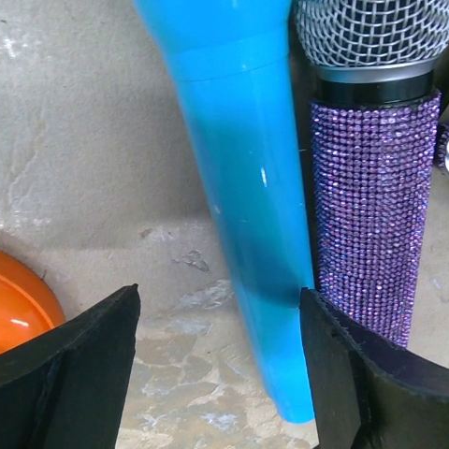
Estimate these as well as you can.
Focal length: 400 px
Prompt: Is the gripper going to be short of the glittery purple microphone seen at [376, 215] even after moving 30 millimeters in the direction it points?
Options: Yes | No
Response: No

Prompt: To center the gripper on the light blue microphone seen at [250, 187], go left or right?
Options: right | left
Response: right

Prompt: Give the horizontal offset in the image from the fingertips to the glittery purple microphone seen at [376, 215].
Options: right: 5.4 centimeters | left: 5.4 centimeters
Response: right: 5.4 centimeters

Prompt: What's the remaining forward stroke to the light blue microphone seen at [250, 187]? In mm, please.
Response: 12 millimeters.

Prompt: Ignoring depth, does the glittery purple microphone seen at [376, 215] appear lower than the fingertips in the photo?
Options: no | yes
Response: no

